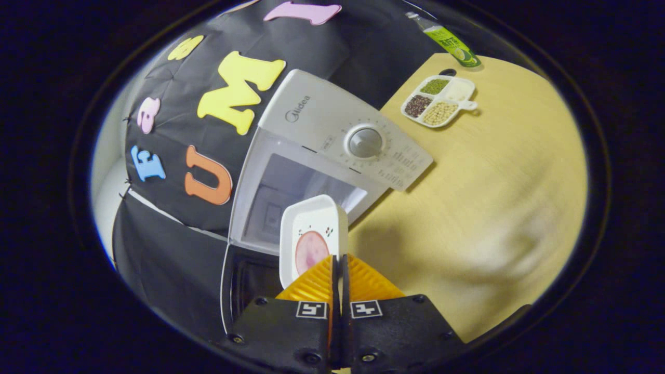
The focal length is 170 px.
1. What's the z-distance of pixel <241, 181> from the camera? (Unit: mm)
233 millimetres
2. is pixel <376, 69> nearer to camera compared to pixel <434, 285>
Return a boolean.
false
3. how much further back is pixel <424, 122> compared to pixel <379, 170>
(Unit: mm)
39 millimetres
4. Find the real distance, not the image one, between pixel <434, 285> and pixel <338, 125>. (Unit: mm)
257 millimetres
